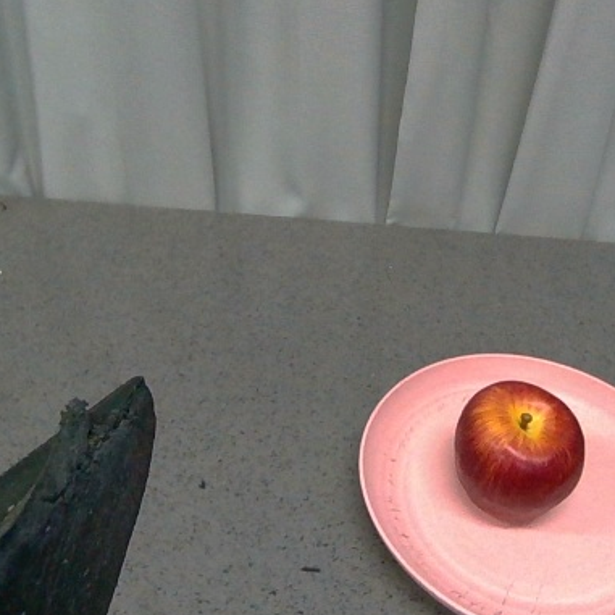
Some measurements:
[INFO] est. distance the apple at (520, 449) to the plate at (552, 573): 0.078m
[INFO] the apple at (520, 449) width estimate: 0.081m
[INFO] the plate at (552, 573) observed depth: 0.382m
